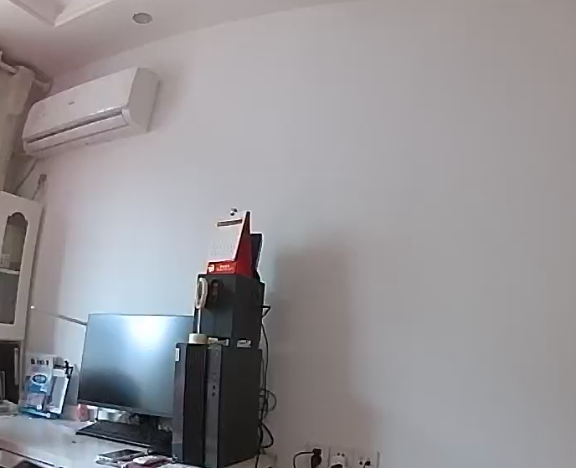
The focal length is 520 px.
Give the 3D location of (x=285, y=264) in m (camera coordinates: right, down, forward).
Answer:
(-0.007, 0.107, 1.852)

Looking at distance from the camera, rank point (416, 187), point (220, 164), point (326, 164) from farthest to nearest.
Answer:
1. point (220, 164)
2. point (326, 164)
3. point (416, 187)

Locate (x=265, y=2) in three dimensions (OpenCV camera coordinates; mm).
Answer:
(-148, -1064, 2194)

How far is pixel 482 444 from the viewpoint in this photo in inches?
55.54

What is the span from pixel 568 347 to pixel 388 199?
0.781m

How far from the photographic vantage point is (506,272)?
1541 millimetres

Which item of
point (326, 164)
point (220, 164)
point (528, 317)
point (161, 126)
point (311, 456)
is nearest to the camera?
point (528, 317)

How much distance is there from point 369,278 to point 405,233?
0.195 metres

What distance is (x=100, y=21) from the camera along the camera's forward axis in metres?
2.335

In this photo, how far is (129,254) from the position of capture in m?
2.182

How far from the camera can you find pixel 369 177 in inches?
71.82

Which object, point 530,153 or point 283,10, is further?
point 283,10

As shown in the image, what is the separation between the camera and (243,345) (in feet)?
5.276

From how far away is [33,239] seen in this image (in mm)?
2483

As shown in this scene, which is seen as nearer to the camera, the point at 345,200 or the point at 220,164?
the point at 345,200

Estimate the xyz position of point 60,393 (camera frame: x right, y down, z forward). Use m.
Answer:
(-1.056, 0.637, 2.106)

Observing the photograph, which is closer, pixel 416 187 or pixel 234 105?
pixel 416 187

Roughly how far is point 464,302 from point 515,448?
493 millimetres

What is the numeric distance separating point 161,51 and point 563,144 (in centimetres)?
192.7

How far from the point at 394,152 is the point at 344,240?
366mm

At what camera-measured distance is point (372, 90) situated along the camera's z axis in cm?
193.3

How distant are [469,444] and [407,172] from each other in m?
0.942

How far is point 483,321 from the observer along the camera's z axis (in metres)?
1.523
